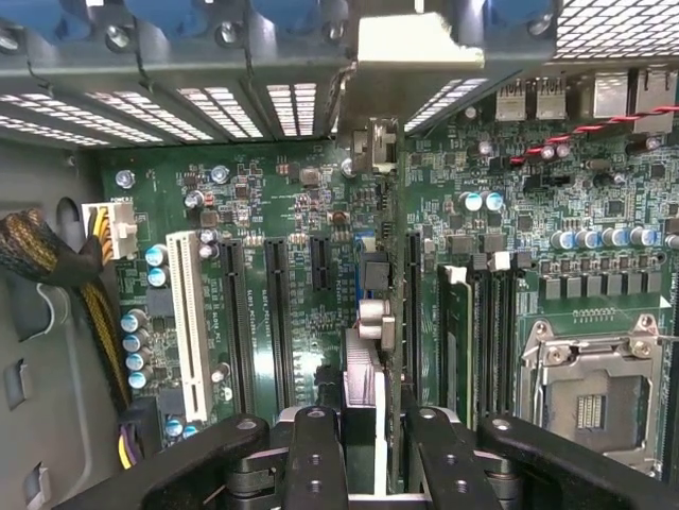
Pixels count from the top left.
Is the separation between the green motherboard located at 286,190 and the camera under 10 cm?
no
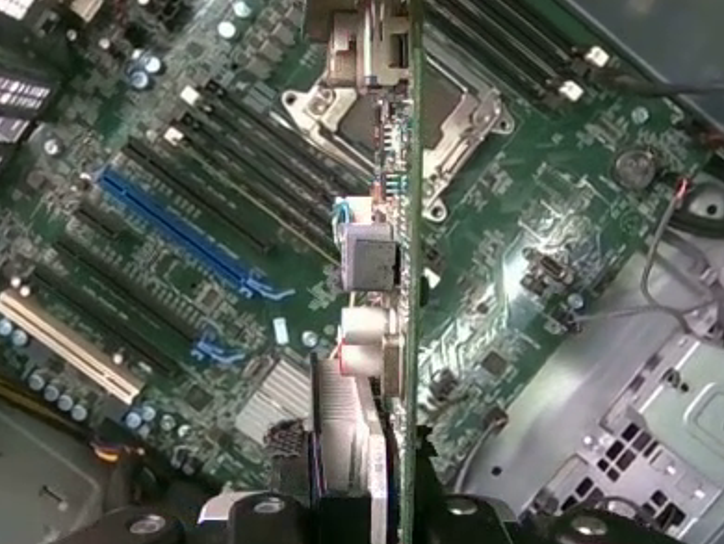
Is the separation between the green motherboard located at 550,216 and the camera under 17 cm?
no
